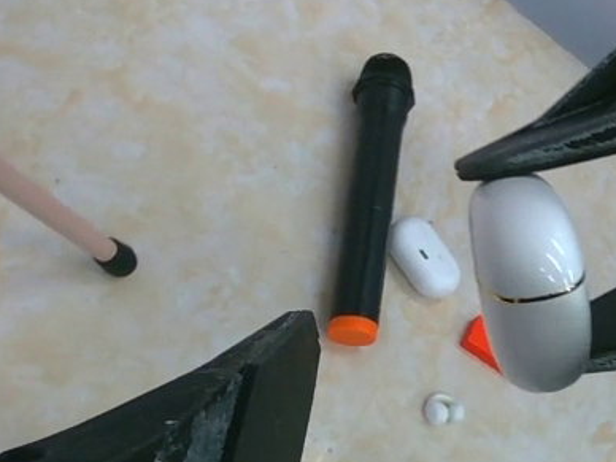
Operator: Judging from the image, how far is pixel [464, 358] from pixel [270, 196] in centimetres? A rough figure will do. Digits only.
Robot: 18
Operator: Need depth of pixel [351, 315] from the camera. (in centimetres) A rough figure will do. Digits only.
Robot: 45
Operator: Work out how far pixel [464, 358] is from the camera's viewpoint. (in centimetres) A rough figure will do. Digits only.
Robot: 50
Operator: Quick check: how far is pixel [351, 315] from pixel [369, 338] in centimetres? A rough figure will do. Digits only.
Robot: 2
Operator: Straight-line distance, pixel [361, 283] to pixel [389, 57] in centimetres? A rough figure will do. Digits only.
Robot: 20
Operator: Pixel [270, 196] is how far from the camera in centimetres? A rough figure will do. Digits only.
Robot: 51
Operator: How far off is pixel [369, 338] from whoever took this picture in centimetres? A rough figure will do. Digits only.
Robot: 46
